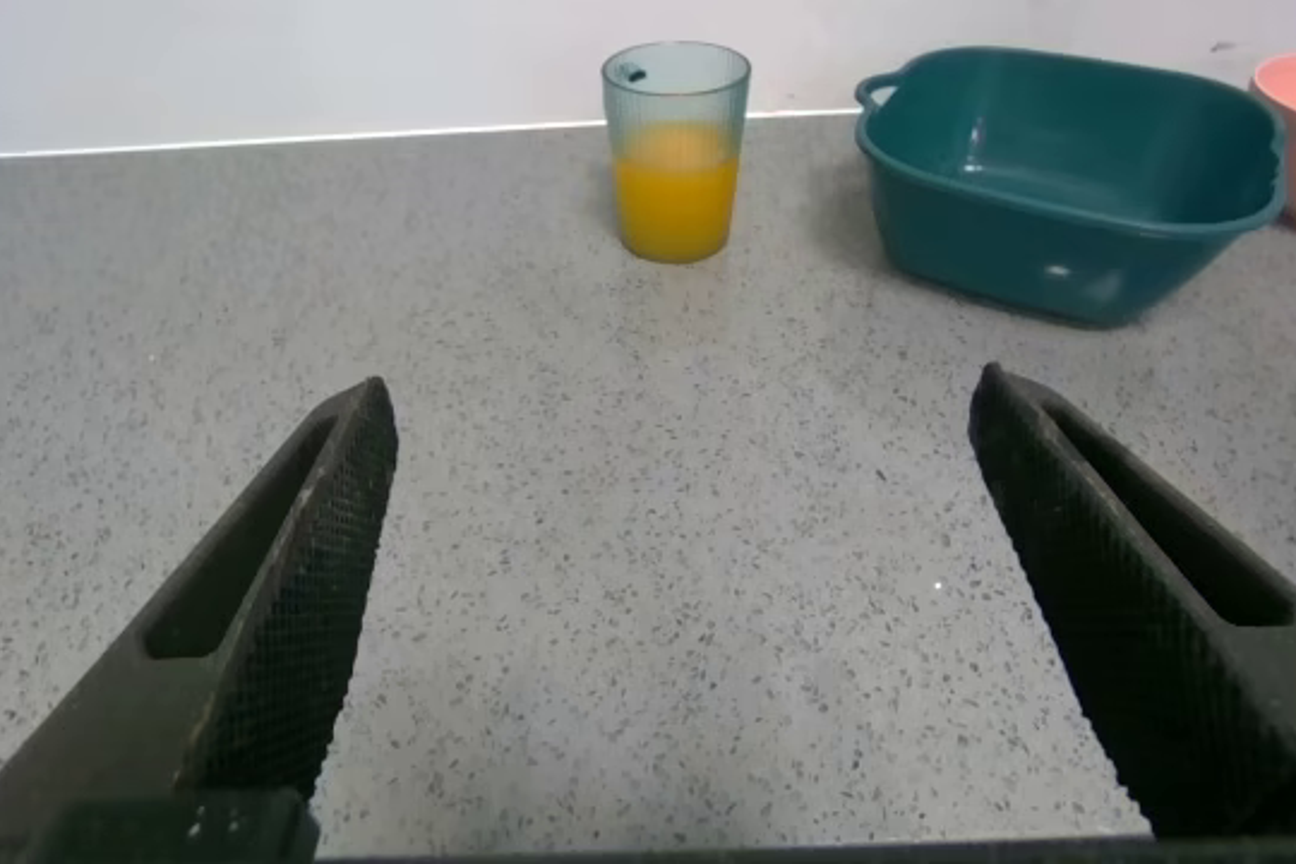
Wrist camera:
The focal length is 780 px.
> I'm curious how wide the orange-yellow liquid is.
6.9 centimetres
